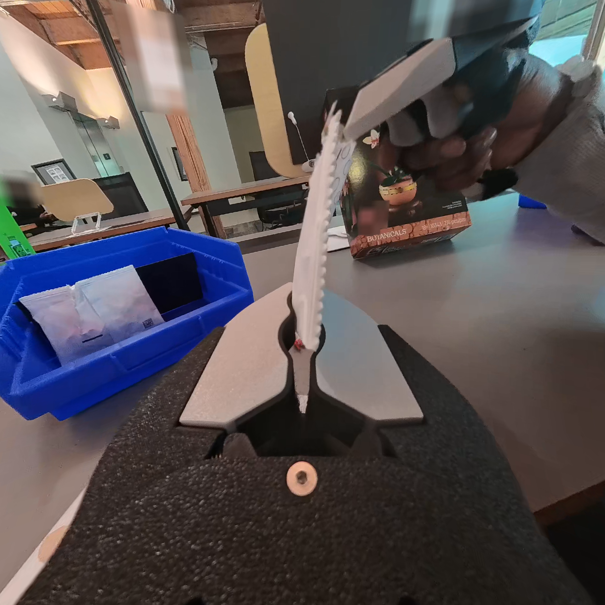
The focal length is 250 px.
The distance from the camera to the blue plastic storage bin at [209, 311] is 0.260m.
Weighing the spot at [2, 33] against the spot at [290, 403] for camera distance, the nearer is the spot at [290, 403].
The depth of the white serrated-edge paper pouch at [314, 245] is 0.071m.
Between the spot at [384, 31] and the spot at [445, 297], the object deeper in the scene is the spot at [384, 31].
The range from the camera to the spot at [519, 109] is 0.164m.
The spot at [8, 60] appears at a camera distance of 3.096m.
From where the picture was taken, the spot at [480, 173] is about 0.175m away.
